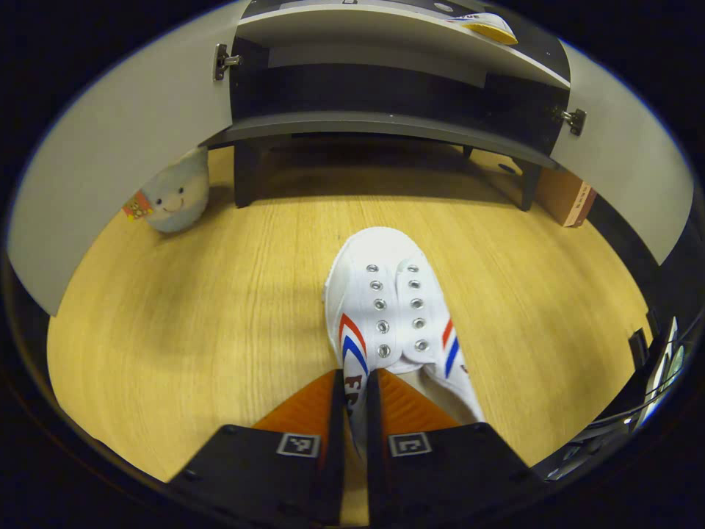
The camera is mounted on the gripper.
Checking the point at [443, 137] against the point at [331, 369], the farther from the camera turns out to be the point at [443, 137].
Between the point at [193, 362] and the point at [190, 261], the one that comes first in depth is the point at [193, 362].
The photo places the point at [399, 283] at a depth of 16.1 centimetres.
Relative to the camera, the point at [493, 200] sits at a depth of 33.8 centimetres.
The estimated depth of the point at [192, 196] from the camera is 22.4 centimetres.
